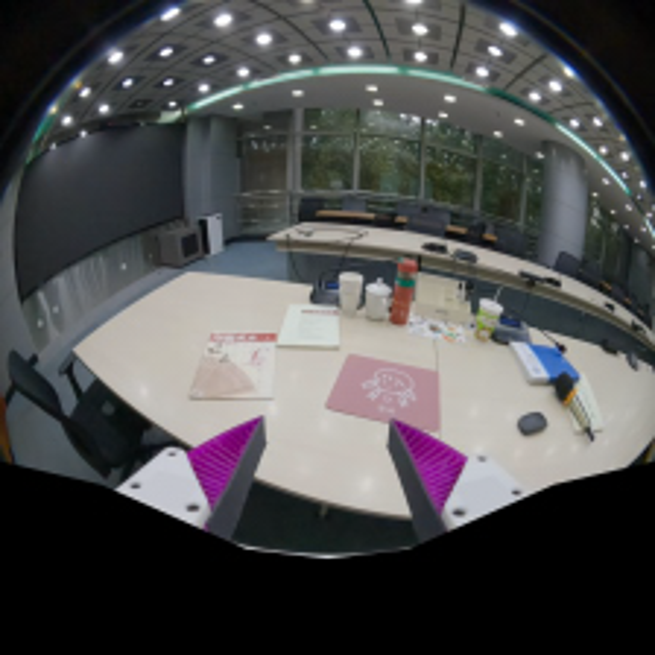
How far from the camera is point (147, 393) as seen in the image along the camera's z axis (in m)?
0.535

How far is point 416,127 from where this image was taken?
372.0cm

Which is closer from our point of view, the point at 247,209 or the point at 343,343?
the point at 343,343

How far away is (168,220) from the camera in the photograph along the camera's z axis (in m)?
3.568

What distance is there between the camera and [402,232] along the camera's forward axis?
8.140 ft

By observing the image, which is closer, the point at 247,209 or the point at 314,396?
the point at 314,396

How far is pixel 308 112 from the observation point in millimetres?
3884

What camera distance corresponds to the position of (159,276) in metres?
3.590

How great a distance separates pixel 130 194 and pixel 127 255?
1.020 metres

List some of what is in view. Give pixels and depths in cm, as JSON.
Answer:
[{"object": "white sheet", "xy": [311, 328], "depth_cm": 80.7}, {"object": "reddish booklet", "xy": [235, 366], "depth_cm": 64.8}, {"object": "cup", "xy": [352, 290], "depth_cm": 85.6}, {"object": "long pale table", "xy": [176, 366], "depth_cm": 63.7}, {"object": "mouse", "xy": [530, 422], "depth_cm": 44.8}, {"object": "pink mat", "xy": [384, 390], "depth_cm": 59.8}]

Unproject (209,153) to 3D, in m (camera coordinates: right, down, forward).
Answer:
(-2.245, -3.271, 3.592)

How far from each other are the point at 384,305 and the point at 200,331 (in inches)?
24.83

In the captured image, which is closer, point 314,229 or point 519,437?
point 519,437

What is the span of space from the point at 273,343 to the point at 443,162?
212.09 inches

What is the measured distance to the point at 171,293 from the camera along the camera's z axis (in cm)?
107.5

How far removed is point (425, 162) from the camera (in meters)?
4.135

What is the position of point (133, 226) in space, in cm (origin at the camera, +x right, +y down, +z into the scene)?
(-306.9, -157.5, 288.4)

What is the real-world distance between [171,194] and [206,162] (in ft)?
3.049
